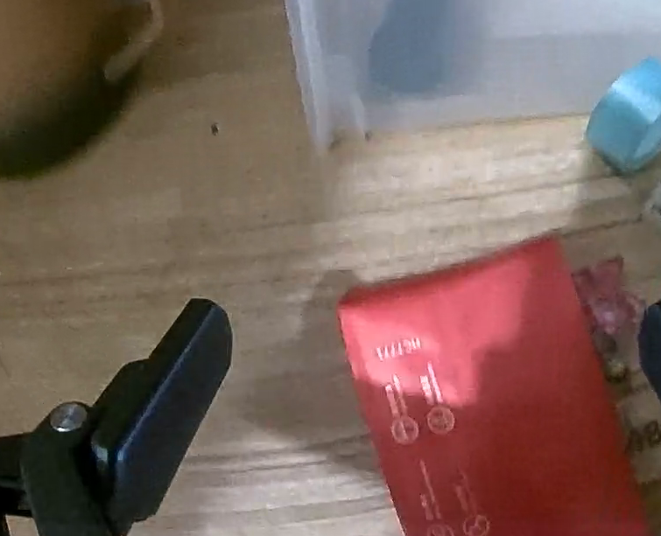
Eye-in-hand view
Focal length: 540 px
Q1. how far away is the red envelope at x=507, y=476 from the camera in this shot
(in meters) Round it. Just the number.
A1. 0.11

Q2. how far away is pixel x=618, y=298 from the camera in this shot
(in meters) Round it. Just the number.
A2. 0.14

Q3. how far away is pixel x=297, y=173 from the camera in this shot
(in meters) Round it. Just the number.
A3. 0.17

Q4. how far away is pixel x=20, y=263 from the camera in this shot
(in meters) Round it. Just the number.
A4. 0.17

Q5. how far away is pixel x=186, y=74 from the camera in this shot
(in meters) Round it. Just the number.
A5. 0.20

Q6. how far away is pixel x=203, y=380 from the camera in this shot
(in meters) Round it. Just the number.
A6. 0.10

